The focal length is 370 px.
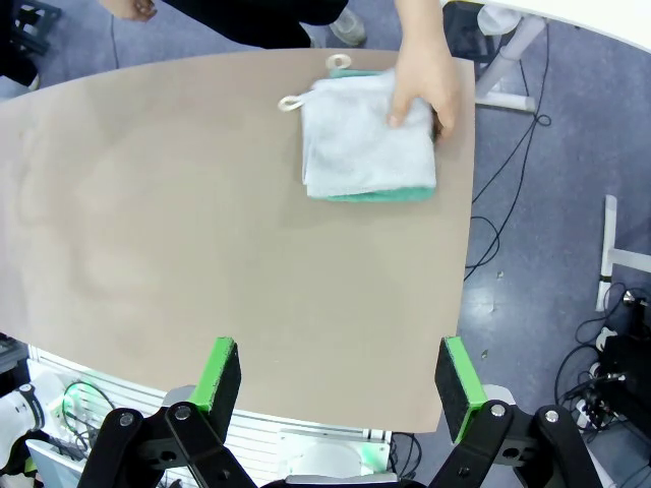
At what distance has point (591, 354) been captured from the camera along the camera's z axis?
1.317 meters

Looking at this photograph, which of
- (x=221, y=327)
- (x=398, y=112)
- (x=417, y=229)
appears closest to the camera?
(x=398, y=112)

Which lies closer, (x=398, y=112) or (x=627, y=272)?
(x=398, y=112)

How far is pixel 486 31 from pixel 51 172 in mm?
1233

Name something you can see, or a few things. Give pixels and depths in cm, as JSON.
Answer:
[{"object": "towels", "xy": [355, 153], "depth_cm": 46.1}]

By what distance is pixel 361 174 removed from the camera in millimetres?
460

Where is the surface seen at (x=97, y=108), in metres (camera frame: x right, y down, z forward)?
(-0.442, -0.277, 0.576)

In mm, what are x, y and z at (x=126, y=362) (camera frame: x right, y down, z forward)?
(-384, 211, 615)

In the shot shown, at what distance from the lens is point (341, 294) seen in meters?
0.544

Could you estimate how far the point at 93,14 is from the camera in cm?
149.7

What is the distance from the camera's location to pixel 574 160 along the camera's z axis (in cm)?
125.6

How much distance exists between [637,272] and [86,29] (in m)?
3.109

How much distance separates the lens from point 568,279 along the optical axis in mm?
1310

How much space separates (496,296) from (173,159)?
127.6 cm

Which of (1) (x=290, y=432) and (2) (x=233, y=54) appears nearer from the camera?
(2) (x=233, y=54)

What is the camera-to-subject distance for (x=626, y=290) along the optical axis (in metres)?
1.261

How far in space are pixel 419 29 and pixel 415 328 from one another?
409mm

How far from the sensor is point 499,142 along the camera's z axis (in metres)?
1.303
